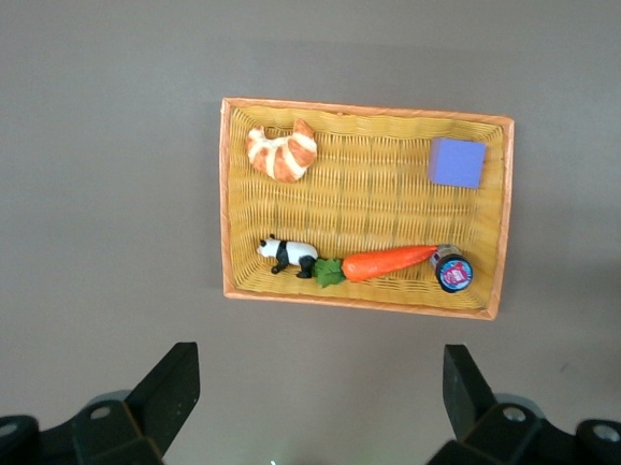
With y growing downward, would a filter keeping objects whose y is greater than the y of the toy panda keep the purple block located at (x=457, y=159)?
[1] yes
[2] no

2

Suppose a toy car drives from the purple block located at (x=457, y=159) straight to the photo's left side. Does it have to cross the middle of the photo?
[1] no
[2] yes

2

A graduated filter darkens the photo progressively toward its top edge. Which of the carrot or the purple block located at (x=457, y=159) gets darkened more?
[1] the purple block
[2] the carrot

1

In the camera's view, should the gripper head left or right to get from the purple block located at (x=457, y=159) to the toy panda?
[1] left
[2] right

1

